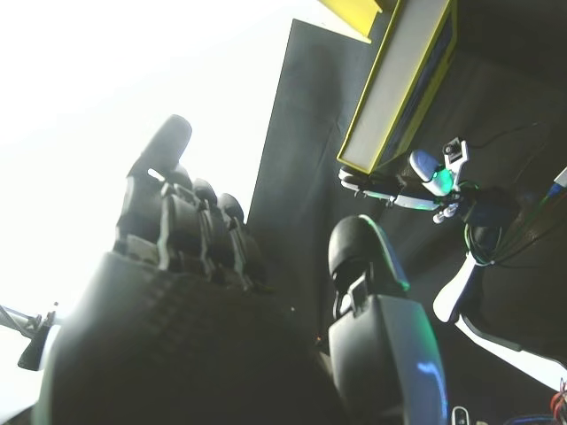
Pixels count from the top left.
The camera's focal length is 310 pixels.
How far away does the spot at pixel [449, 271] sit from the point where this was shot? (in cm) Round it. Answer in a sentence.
The camera's distance to the spot at pixel [449, 271] comes out to 103 cm.

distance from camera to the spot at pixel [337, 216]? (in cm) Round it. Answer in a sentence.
The z-distance from the camera to the spot at pixel [337, 216] is 118 cm.

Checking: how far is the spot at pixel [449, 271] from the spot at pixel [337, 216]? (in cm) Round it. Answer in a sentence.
The 3D distance between the spot at pixel [449, 271] and the spot at pixel [337, 216] comes to 44 cm.

